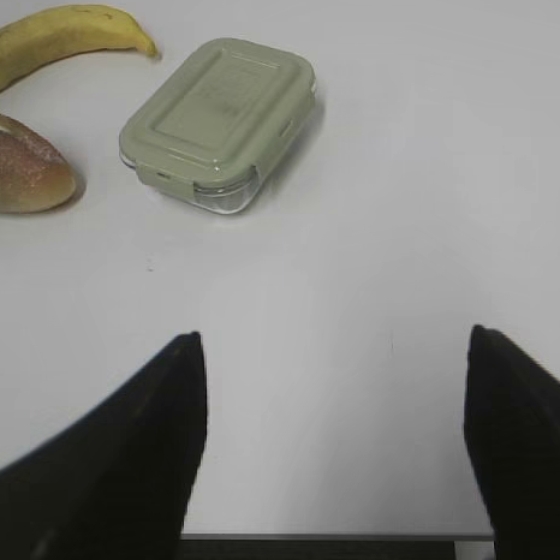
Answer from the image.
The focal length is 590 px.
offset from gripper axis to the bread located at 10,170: 21.4cm to the left and 4.4cm down.
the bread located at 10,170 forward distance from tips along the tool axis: 29.5cm.
